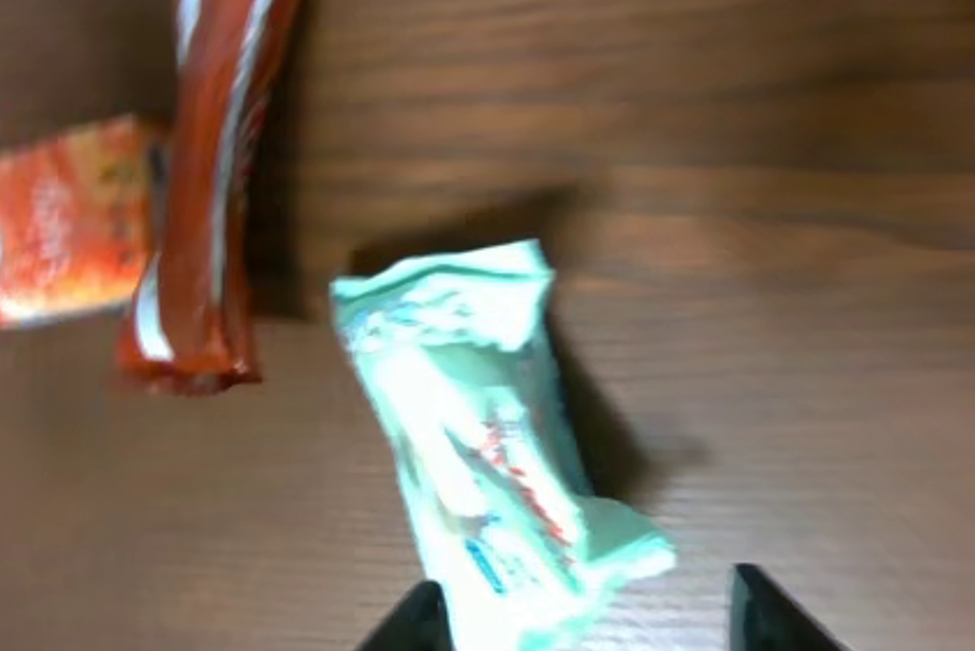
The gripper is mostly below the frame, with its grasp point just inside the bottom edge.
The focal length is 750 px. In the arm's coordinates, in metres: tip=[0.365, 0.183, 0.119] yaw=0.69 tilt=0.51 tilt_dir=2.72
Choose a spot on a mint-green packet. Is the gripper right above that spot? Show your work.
Mint-green packet: pixel (533, 547)
Going straight down, the gripper lands at: (675, 499)
Gap right in the picture ≈ -0.030 m
Gap up in the picture ≈ -0.006 m
Picture right, in the arm's axes = (cos(yaw), sin(yaw)) = (cos(0.69), sin(0.69)) = (0.771, 0.637)
Picture up, in the arm's axes = (-sin(yaw), cos(yaw)) = (-0.637, 0.771)
Move = gap right × picture right + gap up × picture up = -0.030 × (0.771, 0.637) + (-0.006) × (-0.637, 0.771) = (-0.019, -0.024) m
Goal = tip + move = (0.365, 0.183) + (-0.019, -0.024) = (0.346, 0.159) m
Distance to move = √((-0.019)² + (-0.024)²) = 0.031 m
Lined up (within 0.02 m)? 0.031 ≥ 0.02, so no
